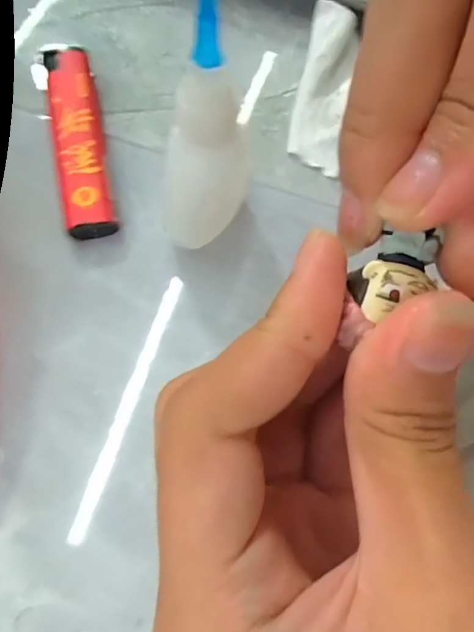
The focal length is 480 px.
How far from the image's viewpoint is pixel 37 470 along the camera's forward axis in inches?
5.76

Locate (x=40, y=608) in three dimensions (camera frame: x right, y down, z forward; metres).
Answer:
(-0.055, 0.082, 0.135)

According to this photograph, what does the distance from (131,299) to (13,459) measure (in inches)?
2.44

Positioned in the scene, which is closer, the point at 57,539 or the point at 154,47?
the point at 57,539

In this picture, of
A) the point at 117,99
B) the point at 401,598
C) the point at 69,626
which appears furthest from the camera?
the point at 117,99

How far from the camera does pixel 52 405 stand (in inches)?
6.02

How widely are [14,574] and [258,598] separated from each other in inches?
3.75

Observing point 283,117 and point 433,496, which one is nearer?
point 433,496

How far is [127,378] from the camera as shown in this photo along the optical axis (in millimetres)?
157

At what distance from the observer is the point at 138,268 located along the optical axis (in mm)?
170

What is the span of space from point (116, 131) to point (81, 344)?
0.087 meters

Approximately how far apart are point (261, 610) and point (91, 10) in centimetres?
22.9

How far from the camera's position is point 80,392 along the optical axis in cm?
15.5

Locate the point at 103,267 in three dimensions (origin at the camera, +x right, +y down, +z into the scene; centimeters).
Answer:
(-4.7, -1.7, 17.0)

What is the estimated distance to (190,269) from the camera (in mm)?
169

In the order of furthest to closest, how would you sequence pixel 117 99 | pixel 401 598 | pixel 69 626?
1. pixel 117 99
2. pixel 69 626
3. pixel 401 598

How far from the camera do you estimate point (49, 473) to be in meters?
0.146

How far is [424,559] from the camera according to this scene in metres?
0.075

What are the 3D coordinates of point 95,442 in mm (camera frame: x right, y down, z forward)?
(-44, 39, 149)

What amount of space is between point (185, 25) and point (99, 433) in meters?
0.171

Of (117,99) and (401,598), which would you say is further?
(117,99)

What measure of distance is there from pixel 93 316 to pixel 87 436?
4.0 centimetres

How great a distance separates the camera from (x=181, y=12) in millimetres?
209
